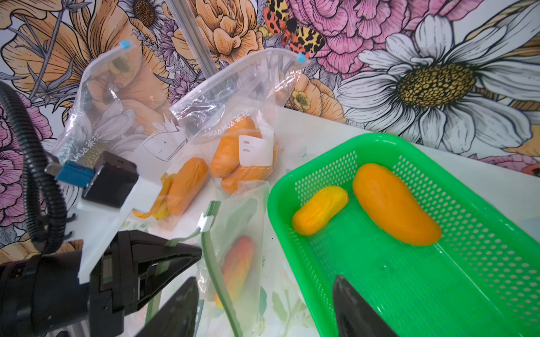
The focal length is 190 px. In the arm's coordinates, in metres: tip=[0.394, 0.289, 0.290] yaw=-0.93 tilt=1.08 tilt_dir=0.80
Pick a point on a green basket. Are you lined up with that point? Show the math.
Green basket: pixel (460, 287)
Where the gripper would land, going straight down: (306, 302)
Offset right in the image ≈ 0.215 m
Offset up in the image ≈ 0.022 m
Image right, in the arm's axes = (cos(yaw), sin(yaw)) = (cos(-0.93), sin(-0.93)) = (0.598, -0.802)
Image up, in the arm's axes = (-sin(yaw), cos(yaw)) = (0.802, 0.598)
Move = offset right · image right + offset up · image up = 0.215 · (0.598, -0.802) + 0.022 · (0.802, 0.598) = (0.146, -0.159) m
Goal = tip + move = (0.394, 0.289) + (0.146, -0.159) = (0.540, 0.130) m
Length of the move = √(0.146² + (-0.159)²) = 0.216 m
Lined up (within 0.02 m)? 0.216 ≥ 0.02, so no
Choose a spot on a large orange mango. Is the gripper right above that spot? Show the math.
Large orange mango: pixel (389, 202)
Where the gripper would land, going straight down: (306, 302)
Offset right in the image ≈ 0.143 m
Offset up in the image ≈ 0.128 m
Image right, in the arm's axes = (cos(yaw), sin(yaw)) = (cos(-0.93), sin(-0.93)) = (0.598, -0.802)
Image up, in the arm's axes = (-sin(yaw), cos(yaw)) = (0.802, 0.598)
Move = offset right · image right + offset up · image up = 0.143 · (0.598, -0.802) + 0.128 · (0.802, 0.598) = (0.188, -0.038) m
Goal = tip + move = (0.394, 0.289) + (0.188, -0.038) = (0.582, 0.251) m
Length of the move = √(0.188² + (-0.038)²) = 0.192 m
Lined up (within 0.02 m)? 0.192 ≥ 0.02, so no
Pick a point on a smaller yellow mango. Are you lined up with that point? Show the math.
Smaller yellow mango: pixel (312, 218)
Where the gripper would land, going straight down: (306, 302)
Offset right in the image ≈ 0.019 m
Offset up in the image ≈ 0.123 m
Image right, in the arm's axes = (cos(yaw), sin(yaw)) = (cos(-0.93), sin(-0.93)) = (0.598, -0.802)
Image up, in the arm's axes = (-sin(yaw), cos(yaw)) = (0.802, 0.598)
Move = offset right · image right + offset up · image up = 0.019 · (0.598, -0.802) + 0.123 · (0.802, 0.598) = (0.110, 0.058) m
Goal = tip + move = (0.394, 0.289) + (0.110, 0.058) = (0.504, 0.347) m
Length of the move = √(0.110² + 0.058²) = 0.124 m
Lined up (within 0.02 m)? 0.124 ≥ 0.02, so no
